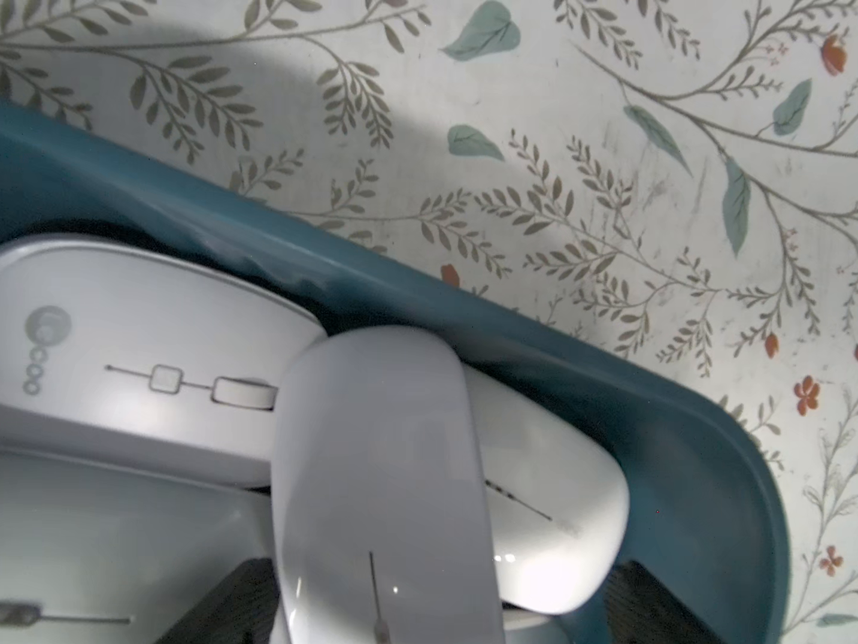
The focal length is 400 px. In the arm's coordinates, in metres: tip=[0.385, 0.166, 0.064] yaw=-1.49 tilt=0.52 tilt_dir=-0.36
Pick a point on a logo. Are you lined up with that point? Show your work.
Logo: at (48, 325)
Spot straight below the gripper: (448, 581)
Offset right in the image ≈ -0.094 m
Offset up in the image ≈ 0.056 m
Image right, in the arm's axes = (cos(yaw), sin(yaw)) = (cos(-1.49), sin(-1.49)) = (0.081, -0.997)
Image up, in the arm's axes = (-sin(yaw), cos(yaw)) = (0.997, 0.081)
Move = offset right × image right + offset up × image up = -0.094 × (0.081, -0.997) + 0.056 × (0.997, 0.081) = (0.048, 0.098) m
Target = tip + move = (0.385, 0.166) + (0.048, 0.098) = (0.433, 0.264) m
Distance to move = √(0.048² + 0.098²) = 0.109 m
Lined up (within 0.02 m)? 0.109 ≥ 0.02, so no
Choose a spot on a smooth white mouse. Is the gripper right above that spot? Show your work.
Smooth white mouse: at (386, 486)
Spot straight below the gripper: (448, 581)
Offset right in the image ≈ -0.014 m
Offset up in the image ≈ 0.021 m
Image right, in the arm's axes = (cos(yaw), sin(yaw)) = (cos(-1.49), sin(-1.49)) = (0.081, -0.997)
Image up, in the arm's axes = (-sin(yaw), cos(yaw)) = (0.997, 0.081)
Move = offset right × image right + offset up × image up = -0.014 × (0.081, -0.997) + 0.021 × (0.997, 0.081) = (0.020, 0.016) m
Target = tip + move = (0.385, 0.166) + (0.020, 0.016) = (0.405, 0.182) m
Distance to move = √(0.020² + 0.016²) = 0.026 m
Lined up (within 0.02 m)? 0.026 ≥ 0.02, so no
